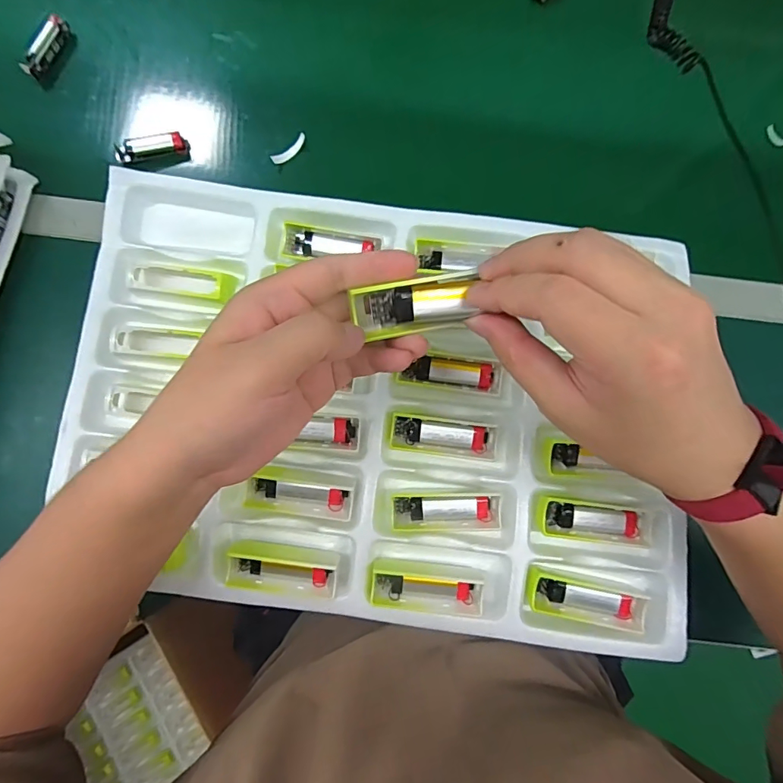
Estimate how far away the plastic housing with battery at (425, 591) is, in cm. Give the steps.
Opposite edges: (369, 581), (481, 594)
True size: about 8.1 cm
Apparent size = sqrt((481 - 369)^2 + (594 - 581)^2) = 113 px
Focal length: about 450 px
Depth = focal length * true size / apparent size = 450 * 8.1 / 113 = 32.3 cm
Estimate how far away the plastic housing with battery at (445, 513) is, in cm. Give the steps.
Opposite edges: (393, 513), (497, 511)
True size: about 7.6 cm
Apparent size = sqrt((497 - 393)^2 + (513 - 511)^2) = 104 px
Depth = focal length * true size / apparent size = 450 * 7.6 / 104 = 32.9 cm
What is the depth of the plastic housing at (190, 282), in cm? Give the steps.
Opposite edges: (130, 274), (236, 288)
True size: about 8.4 cm
Apparent size = sqrt((236 - 130)^2 + (288 - 274)^2) = 107 px
Depth = focal length * true size / apparent size = 450 * 8.4 / 107 = 35.3 cm
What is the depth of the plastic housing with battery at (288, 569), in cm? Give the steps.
Opposite edges: (227, 562), (336, 577)
True size: about 7.9 cm
Apparent size = sqrt((336 - 227)^2 + (577 - 562)^2) = 110 px
Depth = focal length * true size / apparent size = 450 * 7.9 / 110 = 32.3 cm
